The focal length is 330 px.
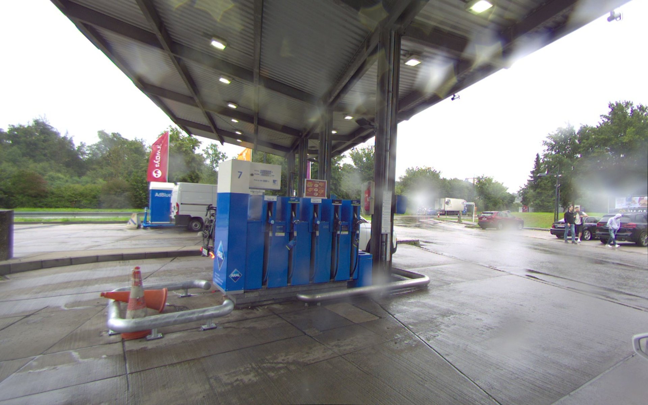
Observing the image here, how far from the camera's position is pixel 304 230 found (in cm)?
524

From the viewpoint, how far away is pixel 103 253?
8.06 meters

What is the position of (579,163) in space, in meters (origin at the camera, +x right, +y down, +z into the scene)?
(34.07, -5.34, 44.74)

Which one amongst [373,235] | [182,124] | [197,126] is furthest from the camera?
[182,124]

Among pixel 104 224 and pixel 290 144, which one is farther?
pixel 290 144

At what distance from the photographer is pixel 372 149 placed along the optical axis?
6342mm

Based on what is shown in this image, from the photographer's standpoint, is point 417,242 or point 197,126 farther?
point 197,126

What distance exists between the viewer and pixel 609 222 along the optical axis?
16.0m

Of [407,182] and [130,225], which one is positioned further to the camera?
[407,182]

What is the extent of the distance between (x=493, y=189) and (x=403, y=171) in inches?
829

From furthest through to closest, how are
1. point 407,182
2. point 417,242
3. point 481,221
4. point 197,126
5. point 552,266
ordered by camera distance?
point 407,182
point 481,221
point 197,126
point 417,242
point 552,266

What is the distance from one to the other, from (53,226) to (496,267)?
19923 mm

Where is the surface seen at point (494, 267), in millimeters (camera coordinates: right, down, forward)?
(4069, 1456, 8045)

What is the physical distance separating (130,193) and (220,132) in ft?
79.3

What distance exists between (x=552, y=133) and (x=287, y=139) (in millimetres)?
49374

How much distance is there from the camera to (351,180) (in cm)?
6166

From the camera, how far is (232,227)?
4611mm

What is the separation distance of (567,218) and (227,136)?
21.5m

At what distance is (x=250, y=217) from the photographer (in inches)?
201

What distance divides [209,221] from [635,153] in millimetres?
53002

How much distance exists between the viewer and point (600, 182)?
2007 inches

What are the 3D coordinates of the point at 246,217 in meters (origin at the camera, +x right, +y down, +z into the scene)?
(-1.18, 0.18, 4.94)

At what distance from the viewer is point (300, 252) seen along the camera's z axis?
17.1 ft
